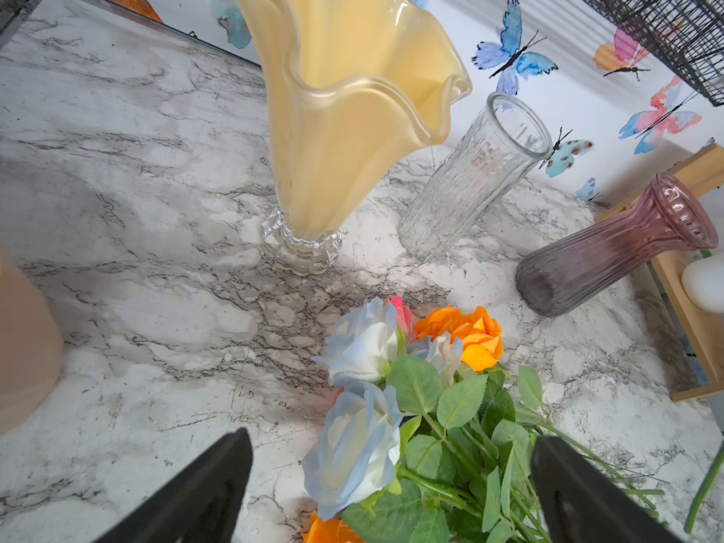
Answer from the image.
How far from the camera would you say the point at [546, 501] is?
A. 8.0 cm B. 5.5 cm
A. 8.0 cm
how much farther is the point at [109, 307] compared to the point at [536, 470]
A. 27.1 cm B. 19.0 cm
B. 19.0 cm
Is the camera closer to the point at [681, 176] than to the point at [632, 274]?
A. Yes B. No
A. Yes
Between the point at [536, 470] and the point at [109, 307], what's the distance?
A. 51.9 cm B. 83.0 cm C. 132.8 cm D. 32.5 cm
D. 32.5 cm
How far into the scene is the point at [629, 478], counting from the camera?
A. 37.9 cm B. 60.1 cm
A. 37.9 cm
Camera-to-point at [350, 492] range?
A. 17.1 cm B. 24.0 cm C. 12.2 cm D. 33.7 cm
A. 17.1 cm
